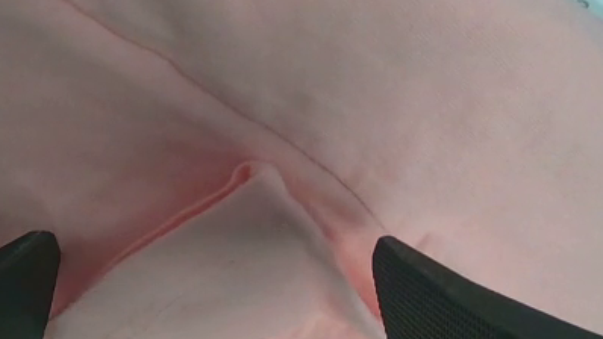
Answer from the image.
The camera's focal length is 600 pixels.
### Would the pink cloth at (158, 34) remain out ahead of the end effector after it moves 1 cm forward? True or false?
True.

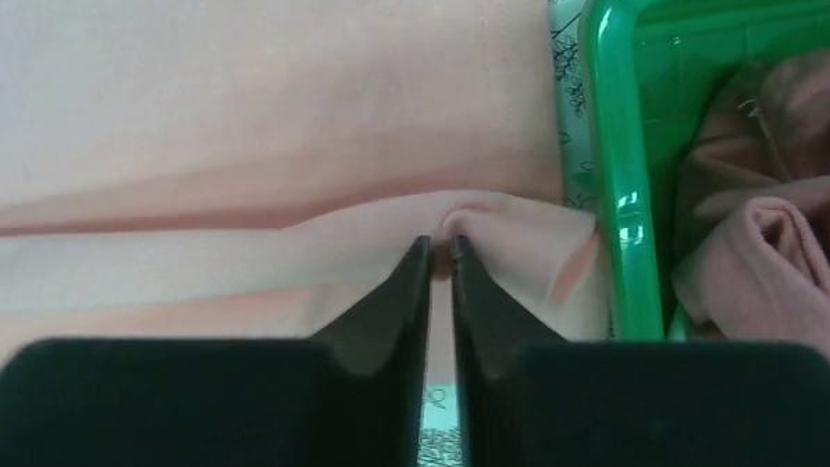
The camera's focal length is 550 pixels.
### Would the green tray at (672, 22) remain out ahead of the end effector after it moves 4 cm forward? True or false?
True.

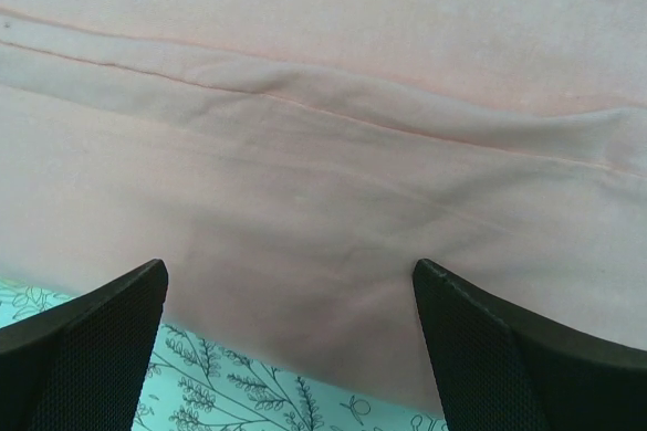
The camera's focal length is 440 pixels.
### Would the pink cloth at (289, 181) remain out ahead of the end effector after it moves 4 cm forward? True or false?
False.

